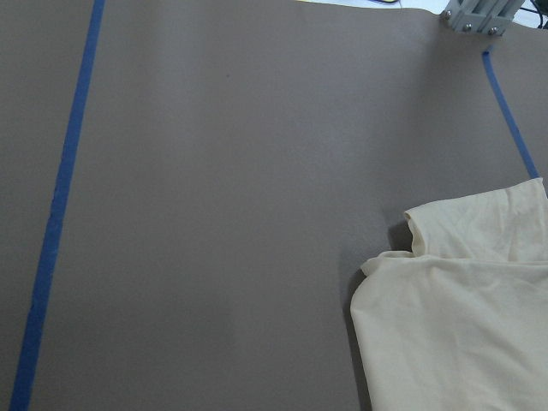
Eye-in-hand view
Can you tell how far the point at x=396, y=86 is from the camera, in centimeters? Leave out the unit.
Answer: 38.6
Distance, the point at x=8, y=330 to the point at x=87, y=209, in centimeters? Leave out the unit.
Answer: 8.7
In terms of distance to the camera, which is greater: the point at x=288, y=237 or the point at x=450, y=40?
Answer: point at x=450, y=40
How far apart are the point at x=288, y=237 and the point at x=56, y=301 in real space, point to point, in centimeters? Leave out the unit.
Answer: 15.5
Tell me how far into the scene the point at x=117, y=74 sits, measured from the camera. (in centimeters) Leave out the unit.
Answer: 33.6
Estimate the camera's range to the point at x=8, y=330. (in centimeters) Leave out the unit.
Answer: 23.3
